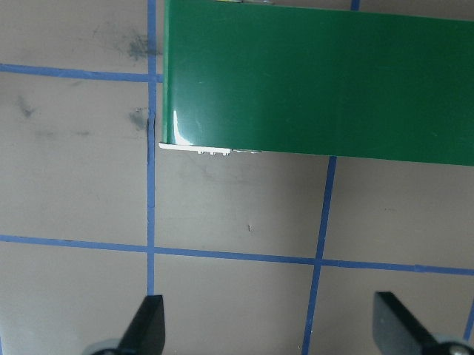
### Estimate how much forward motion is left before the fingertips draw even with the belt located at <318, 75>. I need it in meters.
approximately 0.215 m

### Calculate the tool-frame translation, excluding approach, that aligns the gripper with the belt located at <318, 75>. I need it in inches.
right by 2.8 in and up by 5.7 in

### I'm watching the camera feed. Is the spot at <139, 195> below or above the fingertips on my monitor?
above

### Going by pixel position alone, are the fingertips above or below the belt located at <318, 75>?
below

